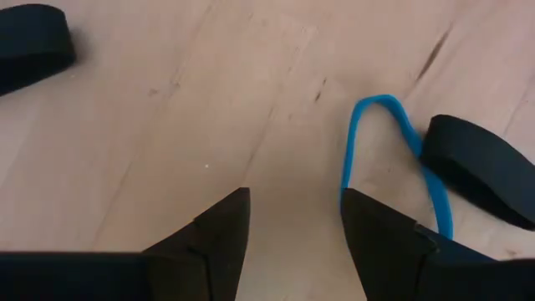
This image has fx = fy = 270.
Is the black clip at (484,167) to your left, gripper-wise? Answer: No
